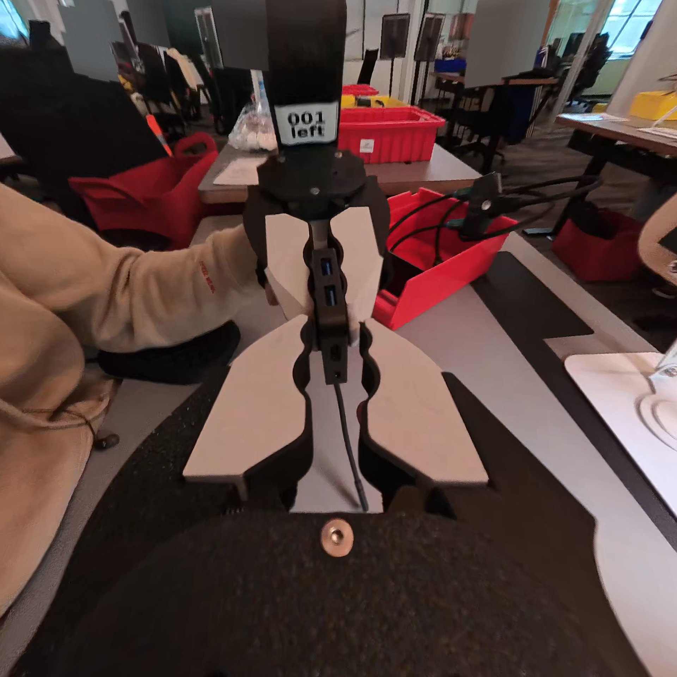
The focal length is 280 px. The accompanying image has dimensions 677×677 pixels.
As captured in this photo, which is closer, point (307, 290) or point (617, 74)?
point (307, 290)

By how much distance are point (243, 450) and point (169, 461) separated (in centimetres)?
1.6

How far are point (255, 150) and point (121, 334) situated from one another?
0.890 metres

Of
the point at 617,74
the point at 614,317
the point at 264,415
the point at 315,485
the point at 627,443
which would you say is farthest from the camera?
the point at 617,74

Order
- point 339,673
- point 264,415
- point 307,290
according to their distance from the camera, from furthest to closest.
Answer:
point 307,290 → point 264,415 → point 339,673

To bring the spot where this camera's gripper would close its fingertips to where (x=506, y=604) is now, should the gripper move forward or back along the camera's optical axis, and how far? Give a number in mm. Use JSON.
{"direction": "back", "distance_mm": 102}

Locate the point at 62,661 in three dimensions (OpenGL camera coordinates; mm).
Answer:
(-36, -43, -38)

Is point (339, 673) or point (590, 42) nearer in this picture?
point (339, 673)

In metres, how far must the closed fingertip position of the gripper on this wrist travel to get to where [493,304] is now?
0.441

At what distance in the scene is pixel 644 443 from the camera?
315 millimetres

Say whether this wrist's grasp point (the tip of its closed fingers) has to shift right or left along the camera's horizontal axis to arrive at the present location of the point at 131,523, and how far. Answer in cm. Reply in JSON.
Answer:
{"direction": "left", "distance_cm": 3.9}

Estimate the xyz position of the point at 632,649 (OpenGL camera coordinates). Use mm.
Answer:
(43, -46, -42)

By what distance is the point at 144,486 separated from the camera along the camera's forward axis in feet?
0.197

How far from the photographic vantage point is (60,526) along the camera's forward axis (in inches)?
10.43

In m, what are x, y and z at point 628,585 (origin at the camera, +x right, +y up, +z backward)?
(0.241, -0.205, -0.236)

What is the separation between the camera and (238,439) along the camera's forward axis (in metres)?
0.070

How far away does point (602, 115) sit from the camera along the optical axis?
5.503 feet

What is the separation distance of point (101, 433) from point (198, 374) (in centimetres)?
11.9

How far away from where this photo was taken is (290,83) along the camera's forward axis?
15.6 centimetres

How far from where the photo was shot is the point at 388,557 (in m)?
0.047

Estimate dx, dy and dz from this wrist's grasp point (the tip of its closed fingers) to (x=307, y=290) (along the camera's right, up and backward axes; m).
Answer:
(-0.016, 0.018, -0.009)

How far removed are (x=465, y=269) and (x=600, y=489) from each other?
1.057 feet

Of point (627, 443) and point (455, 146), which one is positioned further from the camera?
point (455, 146)

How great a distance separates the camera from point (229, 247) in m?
0.312

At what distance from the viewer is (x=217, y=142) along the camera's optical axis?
140.74 inches

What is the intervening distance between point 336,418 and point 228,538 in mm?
299

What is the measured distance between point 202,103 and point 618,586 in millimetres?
5797
